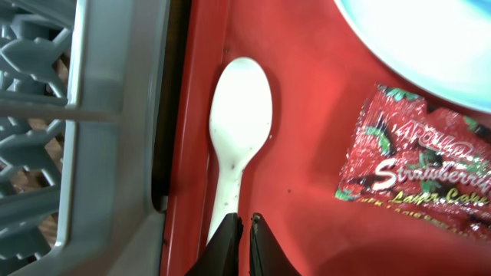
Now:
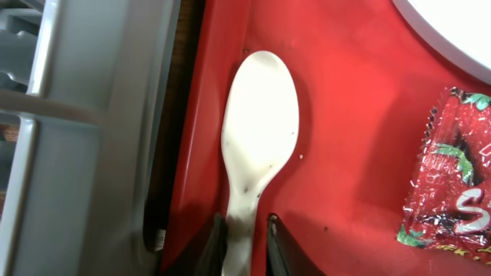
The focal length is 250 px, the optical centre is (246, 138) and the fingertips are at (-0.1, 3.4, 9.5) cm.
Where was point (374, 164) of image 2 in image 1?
[325, 142]
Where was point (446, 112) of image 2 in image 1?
[374, 103]
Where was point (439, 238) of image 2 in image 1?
[362, 194]
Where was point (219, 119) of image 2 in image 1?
[206, 109]
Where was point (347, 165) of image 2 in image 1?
[306, 144]
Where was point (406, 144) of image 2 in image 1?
[348, 127]
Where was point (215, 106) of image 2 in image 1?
[202, 99]
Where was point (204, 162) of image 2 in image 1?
[195, 141]
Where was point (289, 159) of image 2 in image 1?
[265, 143]
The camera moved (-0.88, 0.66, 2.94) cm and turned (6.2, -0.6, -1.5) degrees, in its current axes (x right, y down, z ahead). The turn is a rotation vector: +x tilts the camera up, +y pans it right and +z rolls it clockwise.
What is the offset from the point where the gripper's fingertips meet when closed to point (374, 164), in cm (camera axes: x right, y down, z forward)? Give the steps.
Match in image 1: (325, 142)
Lens distortion: small
With the camera's turn undone = (325, 142) rotated by (-6.2, 0.6, 1.5) degrees = (328, 171)
Parallax in x = 328 - 374 = -46 px
Pixels from centre = 328 - 246 = 82 px
Depth = (focal length · move right - pixels from centre · move ahead) / parallax = (250 · (-0.88) - 82 · 2.94) / (-46) = (-220 - 241.08) / (-46) = -461.08 / (-46) = 10.0 cm
Right of the camera = (x - centre x) · depth / focal length = (374 - 246) · 10.0 / 250 = 5.1 cm
Down from the camera = (y - centre y) · depth / focal length = (164 - 138) · 10.0 / 250 = 1.0 cm
Offset = (right, down, depth) - fingertips = (5.1, 1.0, 10.0) - (-0.1, 3.4, 9.5) = (5.2, -2.4, 0.5) cm
If I closed now, would that point be between the fingertips? no
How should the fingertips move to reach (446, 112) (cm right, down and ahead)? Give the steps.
Match in image 1: (374, 103)
Lens distortion: small
With the camera's turn undone = (374, 103) rotated by (-6.2, 0.6, 1.5) degrees = (377, 134)
Parallax in x = 377 - 446 = -69 px
Pixels from centre = 377 - 246 = 131 px
Depth = (focal length · move right - pixels from centre · move ahead) / parallax = (250 · (-0.88) - 131 · 2.94) / (-69) = (-220 - 385.14) / (-69) = -605.14 / (-69) = 8.8 cm
Right of the camera = (x - centre x) · depth / focal length = (446 - 246) · 8.8 / 250 = 7.0 cm
Down from the camera = (y - centre y) · depth / focal length = (112 - 138) · 8.8 / 250 = -0.9 cm
Offset = (right, down, depth) - fingertips = (7.0, -0.9, 8.8) - (-0.1, 3.4, 9.5) = (7.1, -4.3, -0.7) cm
If I closed now, would that point be between the fingertips? no
